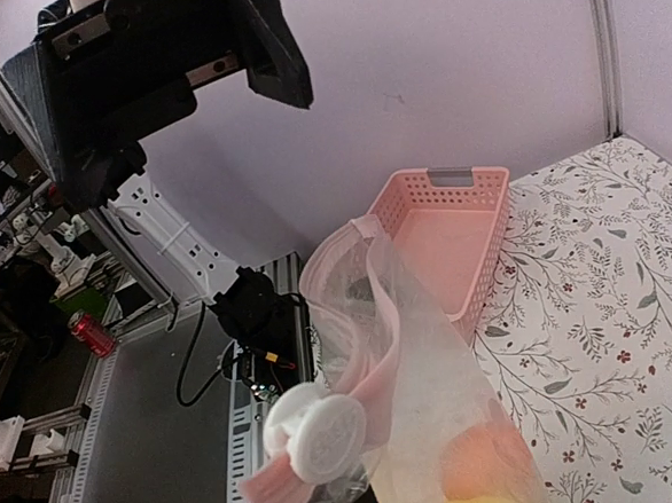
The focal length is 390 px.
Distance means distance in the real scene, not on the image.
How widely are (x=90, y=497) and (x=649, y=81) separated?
4.045 feet

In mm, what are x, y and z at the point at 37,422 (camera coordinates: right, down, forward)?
(-711, 405, 678)

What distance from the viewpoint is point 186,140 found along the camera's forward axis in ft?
1.993

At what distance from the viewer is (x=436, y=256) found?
60.2cm

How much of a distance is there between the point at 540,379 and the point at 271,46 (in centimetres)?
43.1

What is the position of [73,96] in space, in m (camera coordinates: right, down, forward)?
(-0.111, -0.067, 0.132)

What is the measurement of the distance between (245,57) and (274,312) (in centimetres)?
43.6

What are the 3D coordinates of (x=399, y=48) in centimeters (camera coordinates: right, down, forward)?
(10.2, -32.3, 56.0)

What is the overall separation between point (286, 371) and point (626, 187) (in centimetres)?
62.8

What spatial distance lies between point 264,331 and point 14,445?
0.749 m

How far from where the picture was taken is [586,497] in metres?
0.272

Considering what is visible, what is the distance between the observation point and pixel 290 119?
61.2 centimetres

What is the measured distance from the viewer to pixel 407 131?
0.647 m

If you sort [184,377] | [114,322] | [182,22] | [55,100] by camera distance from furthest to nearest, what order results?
[114,322]
[184,377]
[182,22]
[55,100]

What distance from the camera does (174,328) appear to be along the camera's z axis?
752 millimetres

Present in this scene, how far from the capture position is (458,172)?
60.5cm

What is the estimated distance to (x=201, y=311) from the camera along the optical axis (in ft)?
2.423

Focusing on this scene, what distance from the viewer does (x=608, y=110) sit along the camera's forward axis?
64.1 centimetres

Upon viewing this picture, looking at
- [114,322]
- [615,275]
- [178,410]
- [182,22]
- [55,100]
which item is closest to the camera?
[55,100]

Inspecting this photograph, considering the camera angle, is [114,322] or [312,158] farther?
[114,322]

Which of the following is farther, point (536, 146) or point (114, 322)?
point (114, 322)

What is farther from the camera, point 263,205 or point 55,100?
point 263,205

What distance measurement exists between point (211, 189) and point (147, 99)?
21.01 inches
